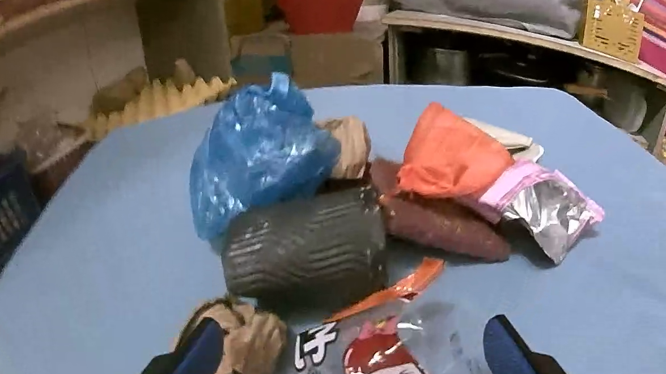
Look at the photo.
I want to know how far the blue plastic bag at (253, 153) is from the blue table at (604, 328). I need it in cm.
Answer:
Approximately 21.7 cm.
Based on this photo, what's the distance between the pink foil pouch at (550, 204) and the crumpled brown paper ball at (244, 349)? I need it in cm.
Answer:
Approximately 17.9 cm.
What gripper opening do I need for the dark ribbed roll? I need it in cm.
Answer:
Approximately 7.3 cm.
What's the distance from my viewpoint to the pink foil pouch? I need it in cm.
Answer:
Approximately 18.2 cm.
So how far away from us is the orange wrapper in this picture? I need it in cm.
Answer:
Approximately 19.4 cm.
